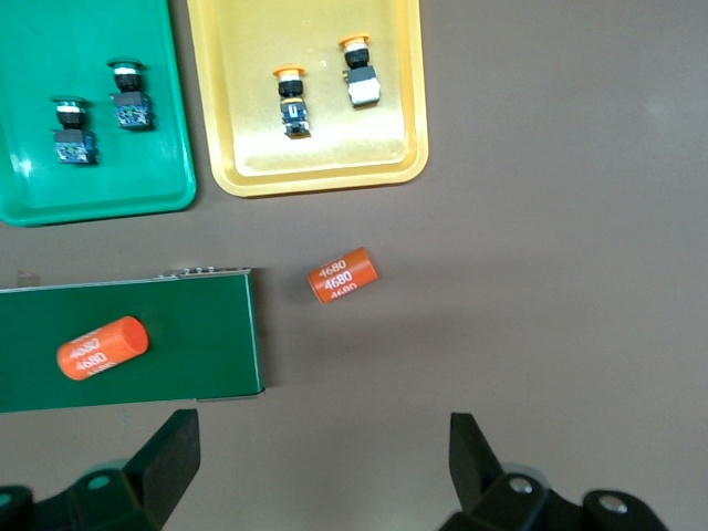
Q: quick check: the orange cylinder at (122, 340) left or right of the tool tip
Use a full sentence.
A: The orange cylinder at (122, 340) is positioned to the gripper's left.
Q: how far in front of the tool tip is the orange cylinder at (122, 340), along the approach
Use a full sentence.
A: The axial distance from the jaws to the orange cylinder at (122, 340) is 31.7 cm.
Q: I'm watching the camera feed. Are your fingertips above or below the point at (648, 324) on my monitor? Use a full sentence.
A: The fingertips appear below the point at (648, 324) in the photo.
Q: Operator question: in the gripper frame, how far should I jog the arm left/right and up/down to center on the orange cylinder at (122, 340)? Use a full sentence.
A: The sideways and vertical offset from the gripper's axis to the orange cylinder at (122, 340) is 25.3 cm left and 6.0 cm down.
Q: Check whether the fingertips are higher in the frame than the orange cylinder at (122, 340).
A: No.
